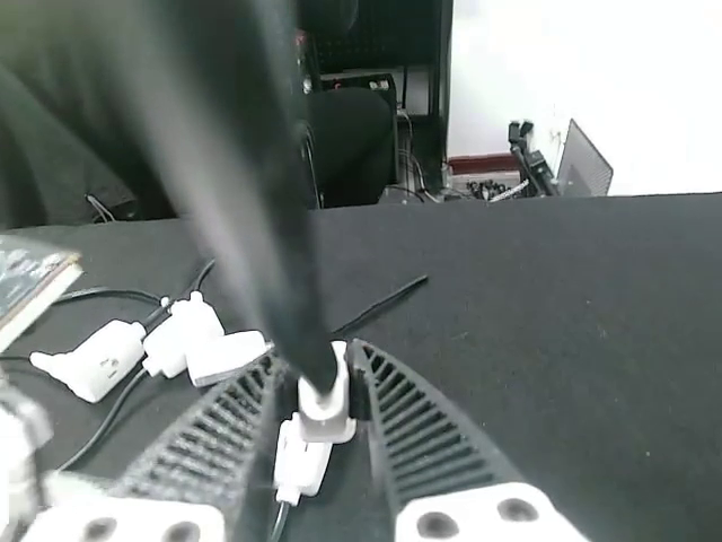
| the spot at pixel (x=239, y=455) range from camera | 3 inches. |
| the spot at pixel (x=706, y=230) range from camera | 14 inches. |
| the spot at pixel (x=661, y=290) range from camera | 13 inches. |
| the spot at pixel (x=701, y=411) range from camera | 11 inches. |
